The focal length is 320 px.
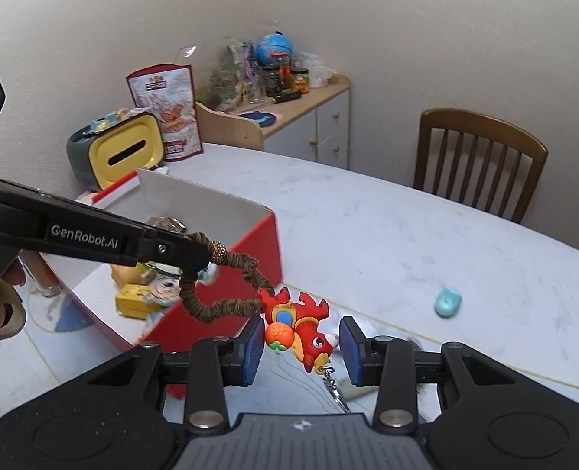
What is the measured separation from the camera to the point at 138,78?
0.62 meters

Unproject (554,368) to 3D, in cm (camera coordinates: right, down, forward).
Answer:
(31.9, 15.9, 26.9)

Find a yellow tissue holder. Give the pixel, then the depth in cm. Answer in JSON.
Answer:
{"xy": [125, 152], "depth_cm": 60.1}

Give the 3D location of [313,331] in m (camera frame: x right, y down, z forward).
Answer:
(0.011, 0.043, 0.139)

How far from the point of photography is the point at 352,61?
106.2 centimetres

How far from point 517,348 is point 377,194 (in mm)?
353

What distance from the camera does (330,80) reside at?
3.659ft

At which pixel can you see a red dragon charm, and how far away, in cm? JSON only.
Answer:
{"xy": [300, 332], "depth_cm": 13.9}

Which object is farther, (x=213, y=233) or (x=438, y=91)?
(x=438, y=91)

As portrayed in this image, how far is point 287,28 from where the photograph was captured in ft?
3.58

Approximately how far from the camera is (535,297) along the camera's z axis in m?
0.35

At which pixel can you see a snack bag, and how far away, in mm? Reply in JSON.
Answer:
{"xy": [170, 109], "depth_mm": 652}

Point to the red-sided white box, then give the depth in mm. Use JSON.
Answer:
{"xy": [272, 248], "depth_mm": 371}

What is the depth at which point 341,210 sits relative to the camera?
532mm

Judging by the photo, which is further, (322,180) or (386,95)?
(386,95)

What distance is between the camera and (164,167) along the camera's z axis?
0.69 meters

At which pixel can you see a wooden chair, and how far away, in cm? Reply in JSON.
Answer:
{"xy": [484, 125], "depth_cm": 85.3}

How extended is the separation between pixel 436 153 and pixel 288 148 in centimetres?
53.7

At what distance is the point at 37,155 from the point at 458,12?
125.7cm

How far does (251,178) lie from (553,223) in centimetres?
114.6

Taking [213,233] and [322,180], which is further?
[322,180]

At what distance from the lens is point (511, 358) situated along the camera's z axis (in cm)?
29.4
